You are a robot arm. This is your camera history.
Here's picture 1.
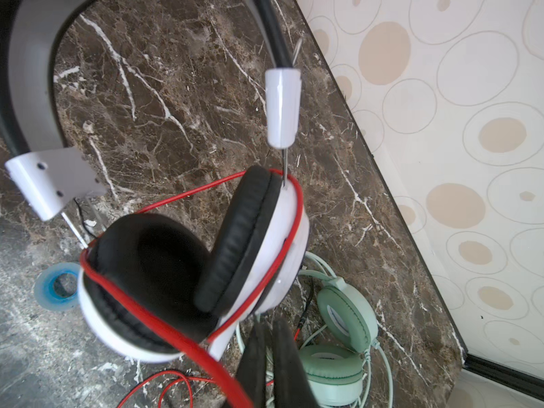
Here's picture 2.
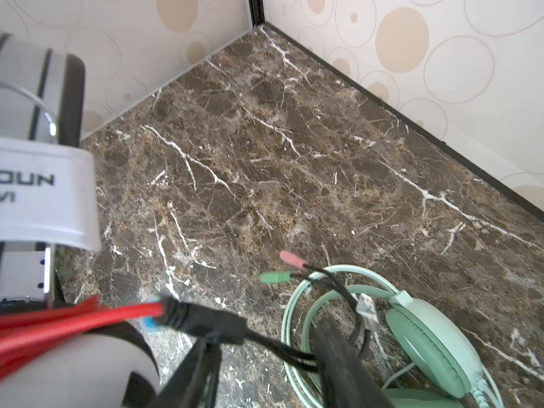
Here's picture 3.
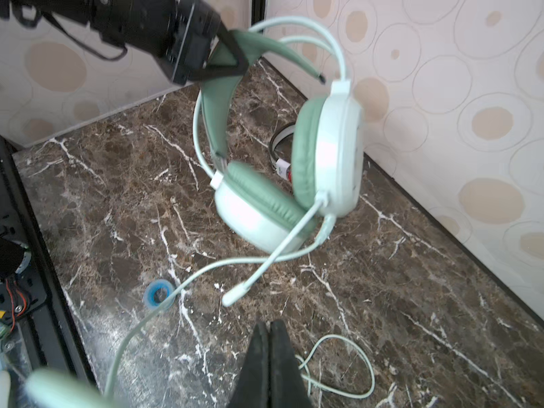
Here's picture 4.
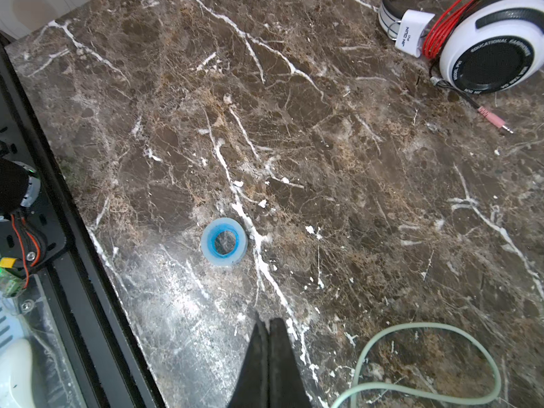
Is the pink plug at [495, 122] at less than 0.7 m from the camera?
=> Yep
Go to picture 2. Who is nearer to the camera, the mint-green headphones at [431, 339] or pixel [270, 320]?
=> mint-green headphones at [431, 339]
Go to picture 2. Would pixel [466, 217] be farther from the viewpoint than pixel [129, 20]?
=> Nope
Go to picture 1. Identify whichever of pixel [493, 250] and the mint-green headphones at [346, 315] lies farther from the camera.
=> pixel [493, 250]
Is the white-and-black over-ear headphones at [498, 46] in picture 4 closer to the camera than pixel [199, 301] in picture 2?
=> Yep
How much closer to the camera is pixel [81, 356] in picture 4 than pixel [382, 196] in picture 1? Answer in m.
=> 0.300
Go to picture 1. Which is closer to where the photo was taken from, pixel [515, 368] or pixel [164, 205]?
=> pixel [164, 205]
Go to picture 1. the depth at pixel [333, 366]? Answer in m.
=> 0.316
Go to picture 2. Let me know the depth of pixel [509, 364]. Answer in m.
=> 0.311
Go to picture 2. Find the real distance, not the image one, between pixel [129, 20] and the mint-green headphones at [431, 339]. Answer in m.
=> 0.770
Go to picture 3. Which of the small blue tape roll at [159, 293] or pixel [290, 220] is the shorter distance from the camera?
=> pixel [290, 220]
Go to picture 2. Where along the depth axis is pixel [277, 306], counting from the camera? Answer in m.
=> 0.365
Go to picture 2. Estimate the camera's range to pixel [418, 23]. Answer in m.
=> 0.389
